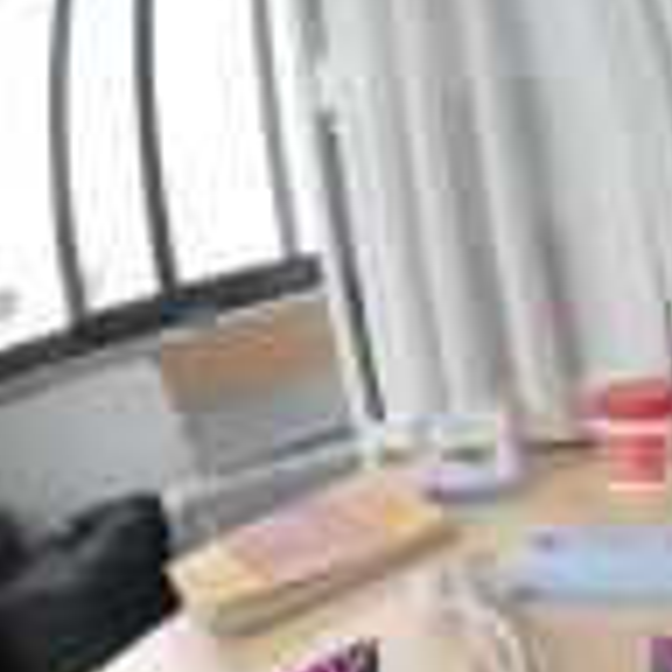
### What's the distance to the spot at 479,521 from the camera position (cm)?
~53.0 centimetres

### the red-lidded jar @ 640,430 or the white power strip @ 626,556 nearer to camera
The white power strip

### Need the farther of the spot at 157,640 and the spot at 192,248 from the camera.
The spot at 192,248

